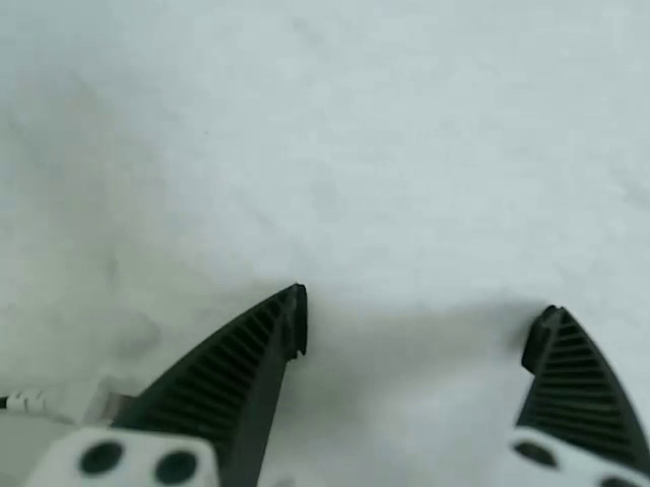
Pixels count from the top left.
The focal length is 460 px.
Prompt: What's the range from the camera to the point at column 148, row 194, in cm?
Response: 12.4 cm

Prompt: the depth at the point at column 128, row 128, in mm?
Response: 121 mm

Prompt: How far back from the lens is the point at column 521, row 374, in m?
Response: 0.126 m

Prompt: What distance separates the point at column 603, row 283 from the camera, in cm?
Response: 11.8 cm

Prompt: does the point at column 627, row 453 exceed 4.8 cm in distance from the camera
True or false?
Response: True

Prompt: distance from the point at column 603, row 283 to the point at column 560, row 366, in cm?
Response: 3.6 cm

